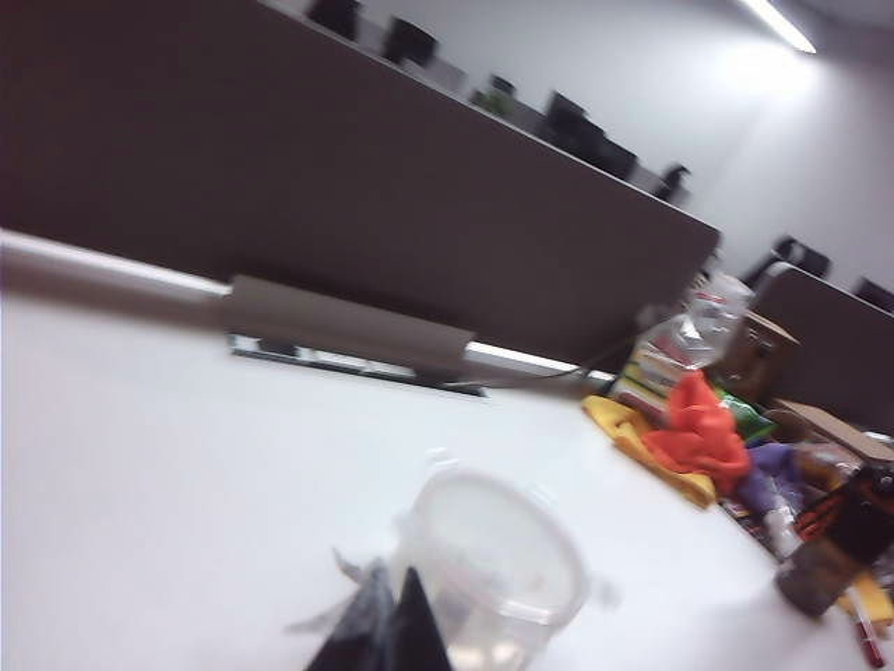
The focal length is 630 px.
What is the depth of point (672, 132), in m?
4.132
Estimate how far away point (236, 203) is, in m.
0.723
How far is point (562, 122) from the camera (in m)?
3.615
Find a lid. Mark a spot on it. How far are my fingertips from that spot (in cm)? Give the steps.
Where the fingertips would meet: pixel (396, 591), depth ≈ 9.5 cm
Lid: pixel (500, 548), depth ≈ 55.1 cm
Forward = object depth - fingertip depth = 55.1 - 9.5 = 45.6 cm
Right of the fingertips ≈ 4.6 cm
Down from the fingertips ≈ 14.6 cm
Distance = √(forward² + right² + down²) = √(45.6² + 4.6² + 14.6²) = 48.1 cm
